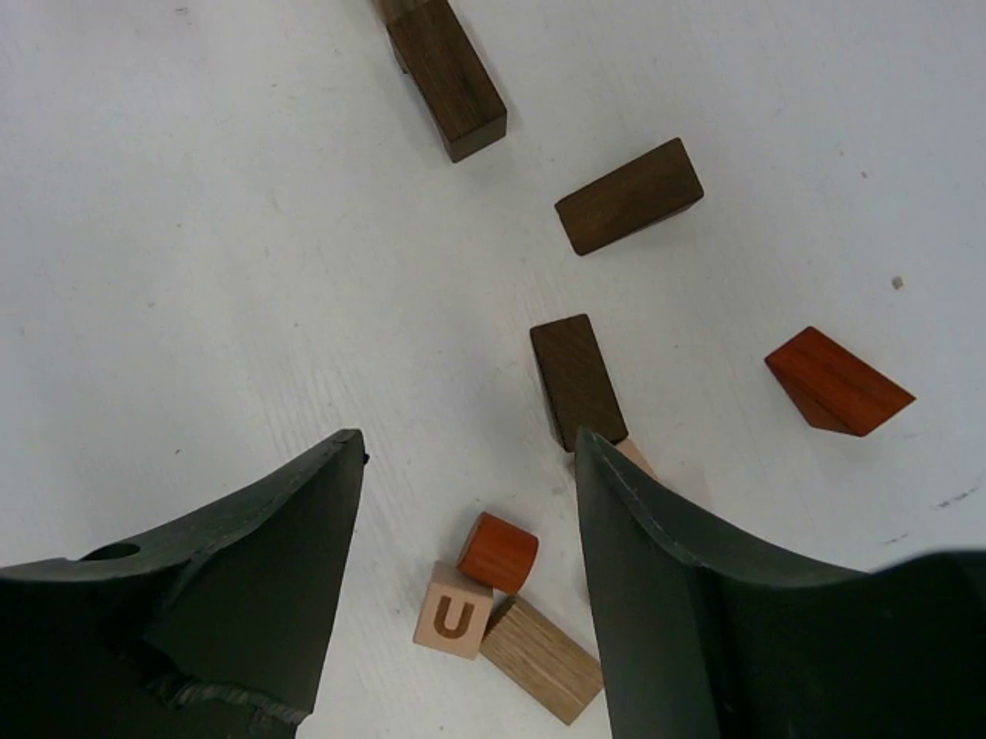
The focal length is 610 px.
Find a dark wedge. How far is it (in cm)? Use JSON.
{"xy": [630, 196], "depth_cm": 28.1}
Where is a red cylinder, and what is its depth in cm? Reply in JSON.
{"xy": [499, 551], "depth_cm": 27.1}
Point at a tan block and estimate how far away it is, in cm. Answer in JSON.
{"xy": [541, 659], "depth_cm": 28.4}
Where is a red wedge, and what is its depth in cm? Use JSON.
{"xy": [837, 384], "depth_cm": 27.3}
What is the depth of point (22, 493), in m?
0.297
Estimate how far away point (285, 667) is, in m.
0.097
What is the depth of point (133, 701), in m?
0.061
